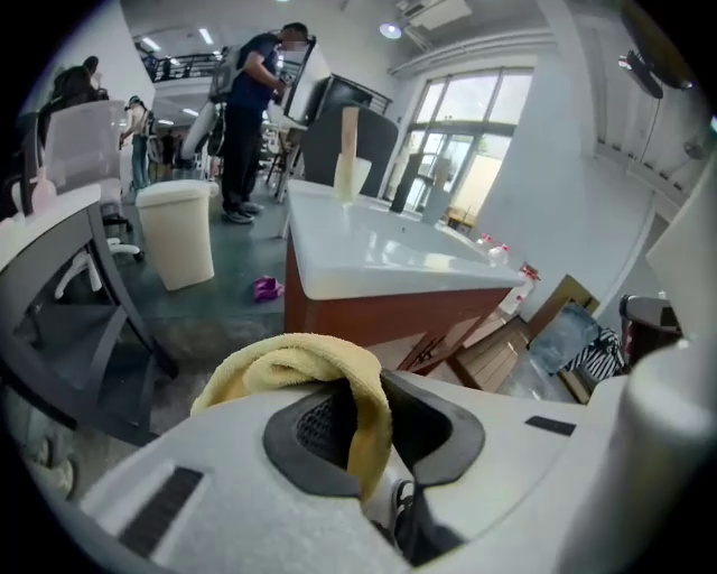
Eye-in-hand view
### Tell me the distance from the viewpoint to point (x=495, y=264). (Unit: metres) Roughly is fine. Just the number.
0.41

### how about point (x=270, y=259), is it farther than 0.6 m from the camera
Yes

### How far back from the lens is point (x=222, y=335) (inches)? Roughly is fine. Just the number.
21

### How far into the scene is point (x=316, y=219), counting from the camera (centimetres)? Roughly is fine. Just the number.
19

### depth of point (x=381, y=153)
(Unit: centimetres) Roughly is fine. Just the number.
66

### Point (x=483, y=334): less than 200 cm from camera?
Yes

